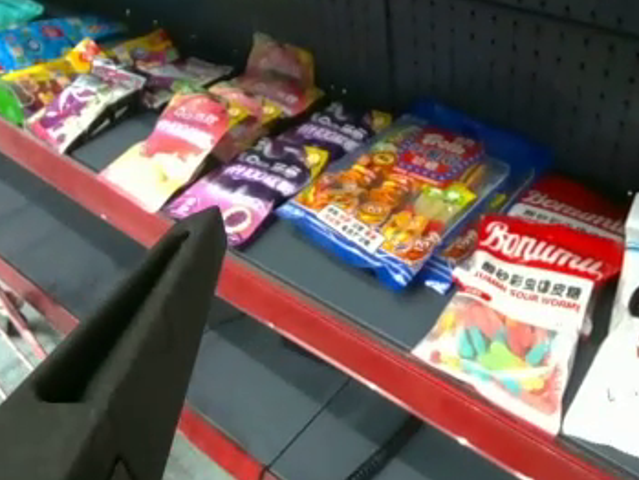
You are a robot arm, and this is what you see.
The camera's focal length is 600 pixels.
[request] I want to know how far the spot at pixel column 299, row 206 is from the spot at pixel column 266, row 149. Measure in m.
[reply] 0.146
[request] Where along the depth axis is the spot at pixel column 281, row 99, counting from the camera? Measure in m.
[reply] 0.784
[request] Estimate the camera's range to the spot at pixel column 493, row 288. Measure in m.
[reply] 0.477
